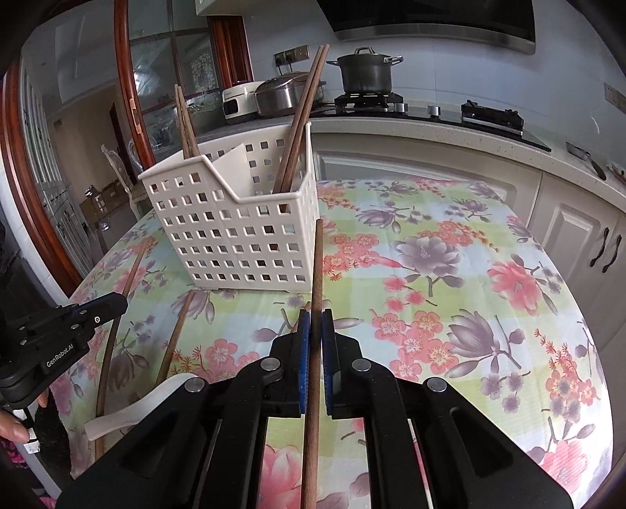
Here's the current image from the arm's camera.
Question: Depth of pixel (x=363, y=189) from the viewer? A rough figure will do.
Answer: 0.42 m

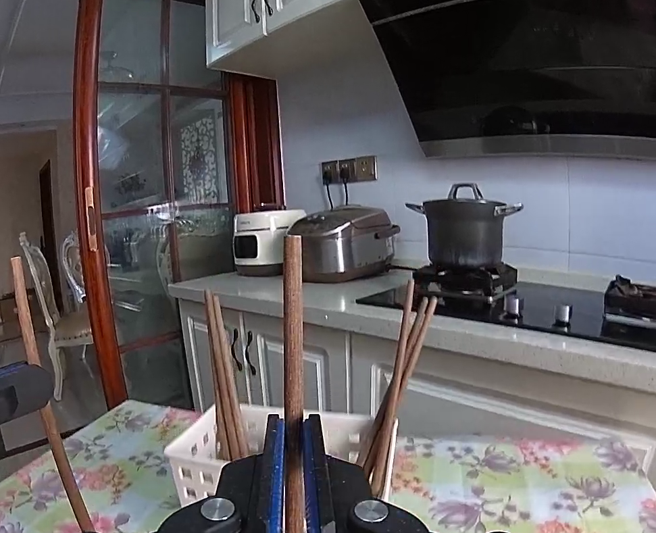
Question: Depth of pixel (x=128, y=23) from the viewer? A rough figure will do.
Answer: 1.34 m

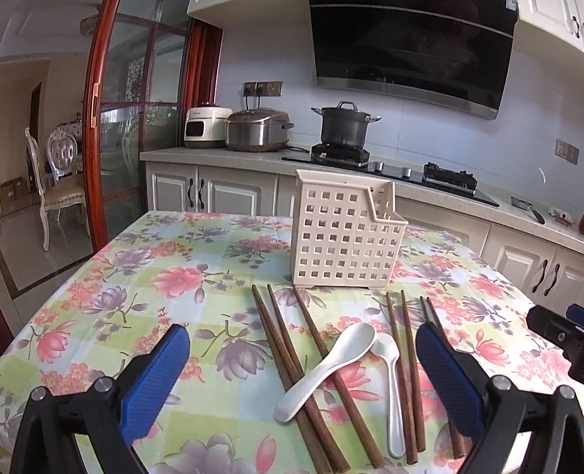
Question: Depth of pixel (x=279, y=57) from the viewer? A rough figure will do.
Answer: 1.35 m

